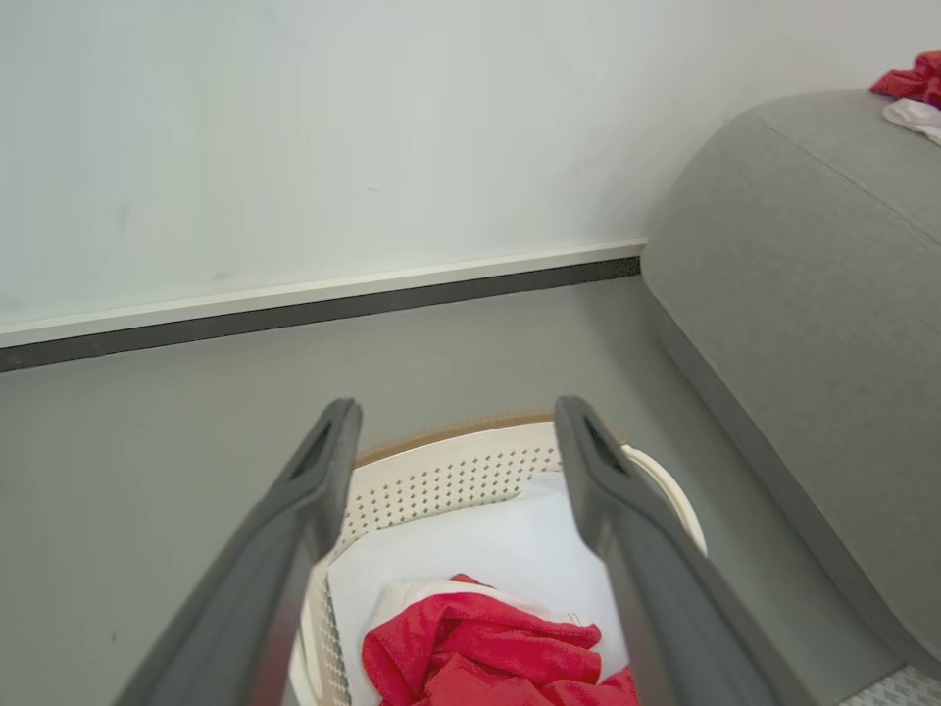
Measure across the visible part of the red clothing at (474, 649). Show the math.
True size ≈ 17.3 cm
Edges: (363, 649), (589, 649)
Apparent size = 589 − 363 = 226 px
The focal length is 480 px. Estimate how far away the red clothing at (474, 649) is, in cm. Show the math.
Depth = focal length × true size / apparent size = 480 × 17.3 / 226 = 36.7 cm
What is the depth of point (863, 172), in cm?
39.5
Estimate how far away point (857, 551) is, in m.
0.411
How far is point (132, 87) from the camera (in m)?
0.441
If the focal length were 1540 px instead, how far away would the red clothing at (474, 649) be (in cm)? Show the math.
Depth = focal length × true size / apparent size = 1540 × 17.3 / 226 = 117.9 cm
